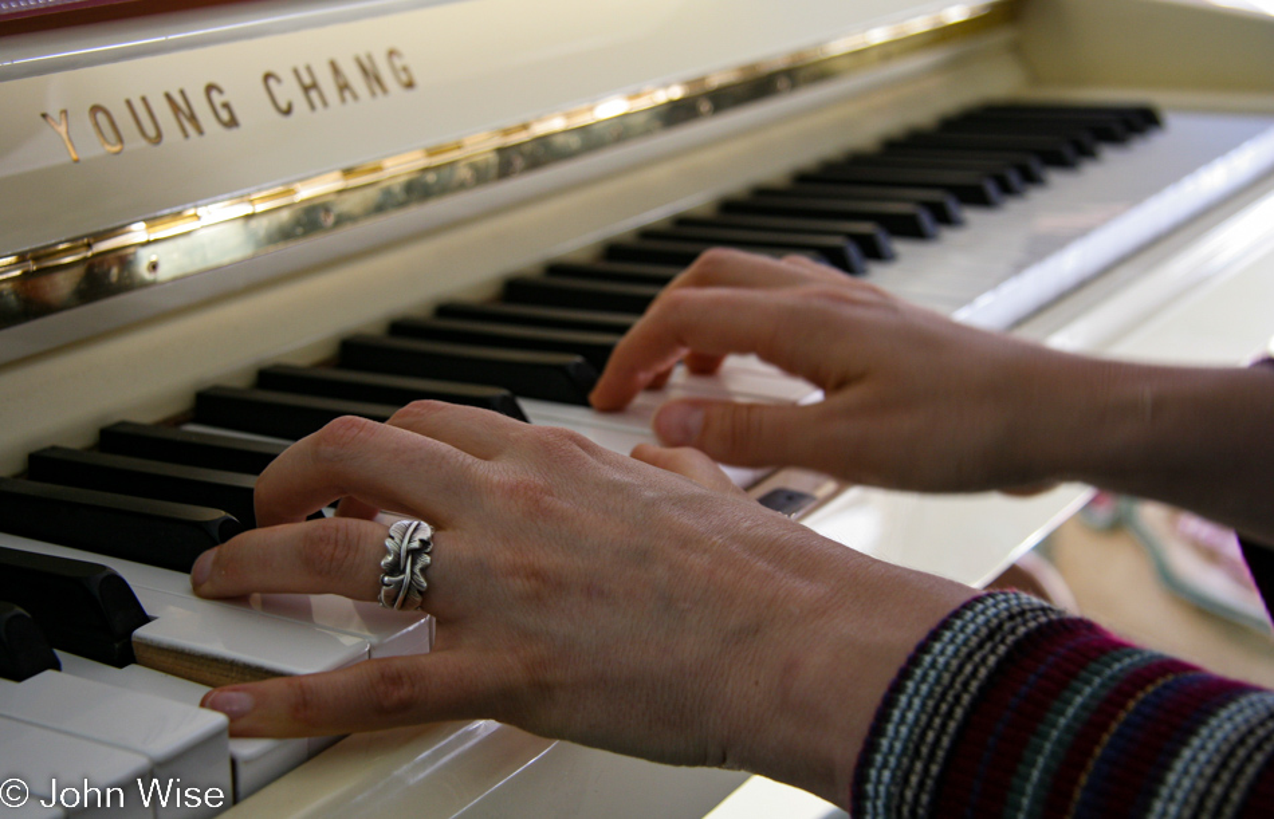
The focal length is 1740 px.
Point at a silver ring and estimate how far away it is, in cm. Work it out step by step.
Pixel: (407, 564)
Opposite edges: (397, 610), (415, 520)
Size in the image = sqrt((415 - 397)^2 + (610 - 520)^2) = 92 px
Physical size: about 2.0 cm
Distance from the camera = focal length * physical size / size in the image = 1740 * 2.0 / 92 = 37.8 cm
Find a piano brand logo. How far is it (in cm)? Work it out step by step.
Pixel: (223, 110)
Opposite edges: (54, 134), (411, 70)
Size in the image = sqrt((411 - 54)^2 + (134 - 70)^2) = 363 px
Physical size: about 10.4 cm
Distance from the camera = focal length * physical size / size in the image = 1740 * 10.4 / 363 = 49.9 cm
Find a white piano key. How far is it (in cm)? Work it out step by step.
Pixel: (187, 692)
Opposite edges: (58, 652), (294, 767)
Size in the image = sqrt((294 - 58)^2 + (767 - 652)^2) = 263 px
Physical size: about 5.4 cm
Distance from the camera = focal length * physical size / size in the image = 1740 * 5.4 / 263 = 35.7 cm
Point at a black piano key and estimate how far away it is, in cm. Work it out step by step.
Pixel: (385, 389)
Opposite edges: (256, 375), (516, 402)
Size in the image = sqrt((516 - 256)^2 + (402 - 375)^2) = 261 px
Physical size: about 7.6 cm
Distance from the camera = focal length * physical size / size in the image = 1740 * 7.6 / 261 = 50.7 cm
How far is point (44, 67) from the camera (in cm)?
45.8
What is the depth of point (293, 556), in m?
0.377
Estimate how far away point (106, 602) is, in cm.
37.4
